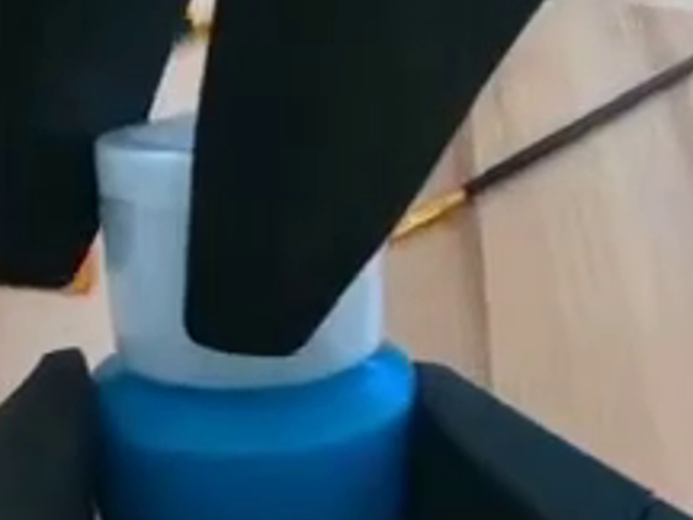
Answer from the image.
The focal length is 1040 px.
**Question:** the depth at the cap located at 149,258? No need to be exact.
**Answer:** 9 centimeters

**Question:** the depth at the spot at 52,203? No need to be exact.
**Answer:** 10 centimeters

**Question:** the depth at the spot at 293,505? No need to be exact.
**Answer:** 9 centimeters

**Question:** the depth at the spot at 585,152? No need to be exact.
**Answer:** 34 centimeters

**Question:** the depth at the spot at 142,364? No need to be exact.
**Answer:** 9 centimeters

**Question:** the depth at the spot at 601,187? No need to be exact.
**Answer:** 33 centimeters

